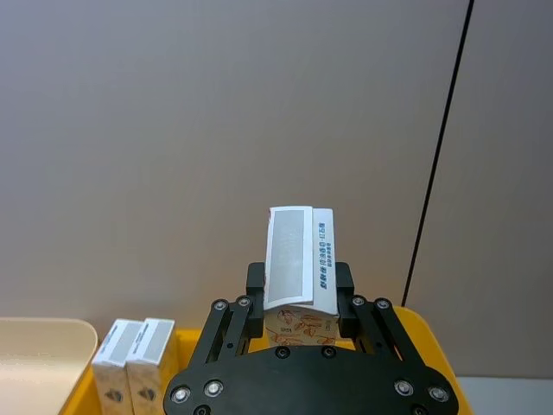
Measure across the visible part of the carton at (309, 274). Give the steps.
Real size ≈ 3.2 cm
Edge pixels: (265, 276), (334, 274)
Size in the image = √((334 − 265)² + (276 − 274)²) = 69 px
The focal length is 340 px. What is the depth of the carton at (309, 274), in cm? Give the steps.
Depth = focal length × real size ÷ size in the image = 340 × 3.2 ÷ 69 = 15.8 cm
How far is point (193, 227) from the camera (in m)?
0.365
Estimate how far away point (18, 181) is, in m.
0.343
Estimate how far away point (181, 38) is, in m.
0.281
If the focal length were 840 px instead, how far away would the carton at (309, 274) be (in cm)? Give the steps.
Depth = focal length × real size ÷ size in the image = 840 × 3.2 ÷ 69 = 39.0 cm
